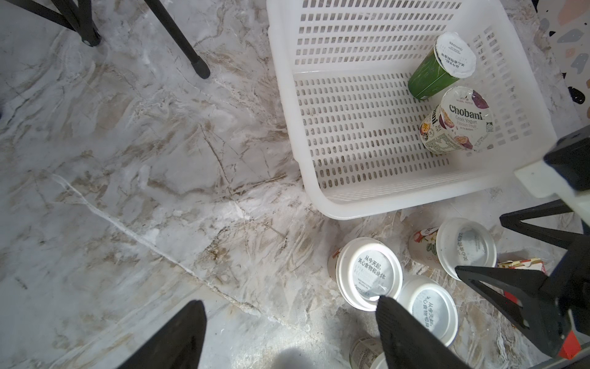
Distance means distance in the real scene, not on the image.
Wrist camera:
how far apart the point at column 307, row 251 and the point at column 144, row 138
256 mm.

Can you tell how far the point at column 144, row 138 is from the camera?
269 mm.

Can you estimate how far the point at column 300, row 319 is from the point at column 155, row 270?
185 mm.

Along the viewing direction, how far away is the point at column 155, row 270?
245 mm.

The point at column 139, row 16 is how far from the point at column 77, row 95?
137 mm.

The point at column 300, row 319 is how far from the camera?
265 mm.

